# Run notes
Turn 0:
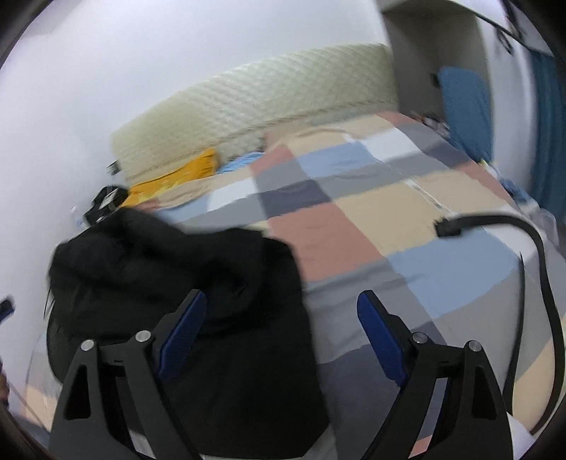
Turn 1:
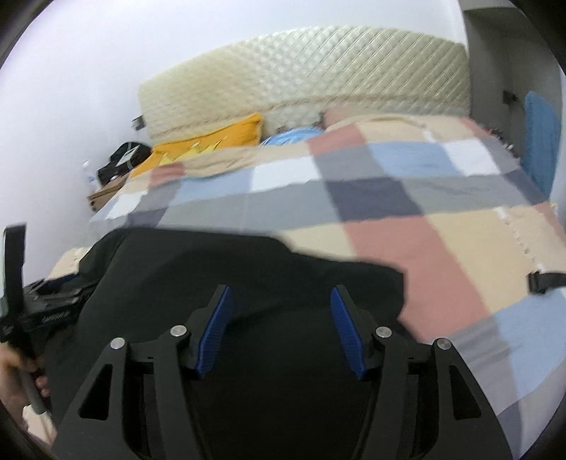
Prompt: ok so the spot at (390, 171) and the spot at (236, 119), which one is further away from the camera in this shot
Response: the spot at (236, 119)

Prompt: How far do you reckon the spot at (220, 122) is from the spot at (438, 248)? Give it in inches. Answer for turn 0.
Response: 43.8 inches

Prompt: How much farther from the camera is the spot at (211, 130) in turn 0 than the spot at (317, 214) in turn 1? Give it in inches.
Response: 23.9 inches

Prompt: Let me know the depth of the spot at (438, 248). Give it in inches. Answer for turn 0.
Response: 13.1 inches

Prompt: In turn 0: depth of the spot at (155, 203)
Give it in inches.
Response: 33.9 inches

